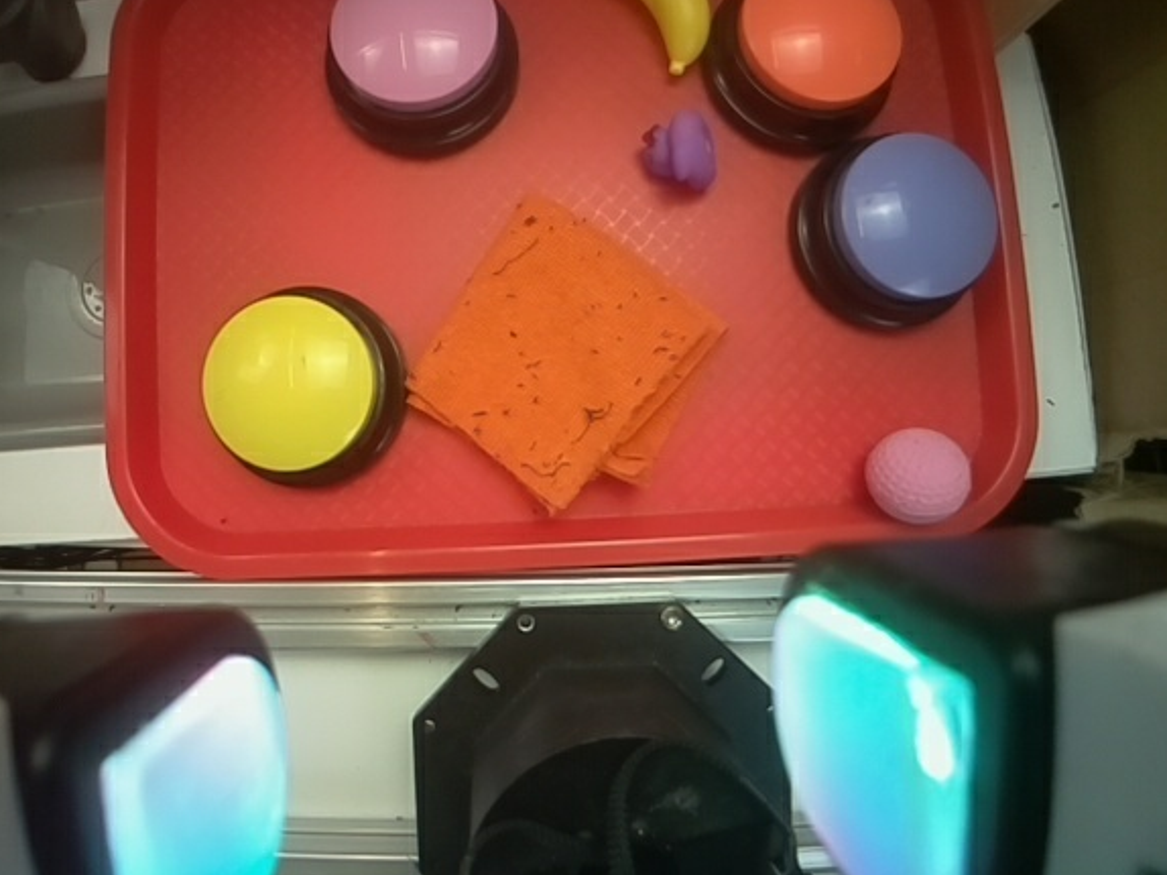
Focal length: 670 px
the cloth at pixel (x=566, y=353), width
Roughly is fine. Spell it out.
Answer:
one hundred nine millimetres
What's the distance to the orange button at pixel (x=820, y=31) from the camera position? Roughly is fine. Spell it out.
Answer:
two hundred seventy-six millimetres
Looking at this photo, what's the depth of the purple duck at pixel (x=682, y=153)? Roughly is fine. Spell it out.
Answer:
two hundred ninety-four millimetres
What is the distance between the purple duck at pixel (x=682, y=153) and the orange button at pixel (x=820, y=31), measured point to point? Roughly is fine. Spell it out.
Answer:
seventy-seven millimetres
